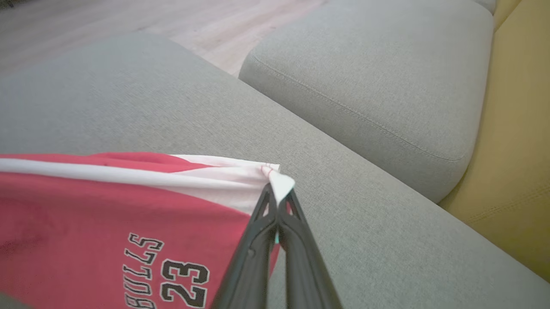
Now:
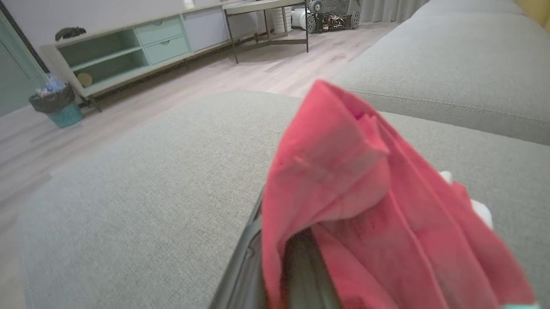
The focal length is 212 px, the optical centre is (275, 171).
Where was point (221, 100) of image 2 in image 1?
[114, 51]
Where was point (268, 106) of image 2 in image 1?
[157, 75]
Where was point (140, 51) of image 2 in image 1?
out of view
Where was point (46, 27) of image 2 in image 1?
out of view
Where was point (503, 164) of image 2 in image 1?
[310, 191]
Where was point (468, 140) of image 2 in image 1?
[304, 160]
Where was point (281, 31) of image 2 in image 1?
out of view
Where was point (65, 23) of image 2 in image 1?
out of view
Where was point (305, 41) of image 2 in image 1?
out of view
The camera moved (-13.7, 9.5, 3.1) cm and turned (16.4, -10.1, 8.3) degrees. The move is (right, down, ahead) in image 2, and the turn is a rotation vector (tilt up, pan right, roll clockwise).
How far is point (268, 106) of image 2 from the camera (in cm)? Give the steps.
In image 1: (157, 75)
Lens distortion: small
With the camera's turn undone = (157, 75) rotated by (-16.4, 10.1, -8.3) degrees = (202, 158)
Parallax in x = 202 - 268 = -66 px
Pixels from centre = 202 - 275 = -73 px
Depth = (focal length * move right - pixels from centre * move ahead) / parallax = (212 * (-13.7) - (-73) * 3.1) / (-66) = (-2904.4 - (-226.3)) / (-66) = -2678.1 / (-66) = 40.6 cm
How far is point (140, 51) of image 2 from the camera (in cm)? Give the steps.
In image 1: out of view, so can't triangulate
Estimated depth ~ 171.5 cm
